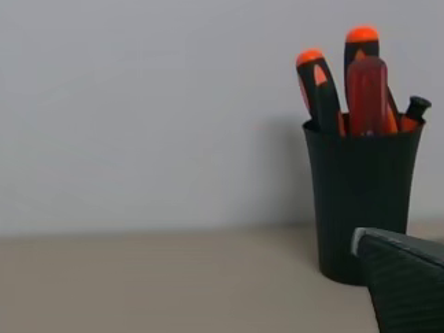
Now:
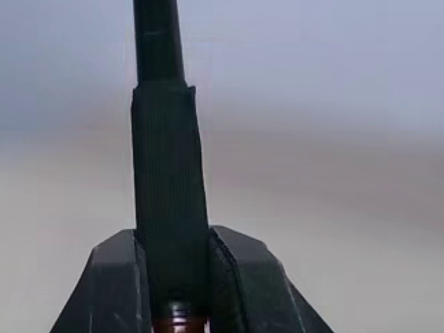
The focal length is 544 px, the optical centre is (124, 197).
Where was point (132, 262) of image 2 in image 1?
on the gripper
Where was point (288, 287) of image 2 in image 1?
on the gripper
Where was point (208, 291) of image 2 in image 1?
on the gripper
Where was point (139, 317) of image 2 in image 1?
on the gripper
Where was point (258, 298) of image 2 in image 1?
on the gripper
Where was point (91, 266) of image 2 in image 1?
on the gripper
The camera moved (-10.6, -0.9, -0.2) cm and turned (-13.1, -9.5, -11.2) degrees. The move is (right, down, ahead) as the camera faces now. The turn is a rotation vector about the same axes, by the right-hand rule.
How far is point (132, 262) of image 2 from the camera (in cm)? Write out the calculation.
Match in image 1: it moves with the camera, so can't triangulate
Depth by eye ≈ 8.5 cm
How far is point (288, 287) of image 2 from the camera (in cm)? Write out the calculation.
Match in image 1: it moves with the camera, so can't triangulate
Depth by eye ≈ 7.6 cm
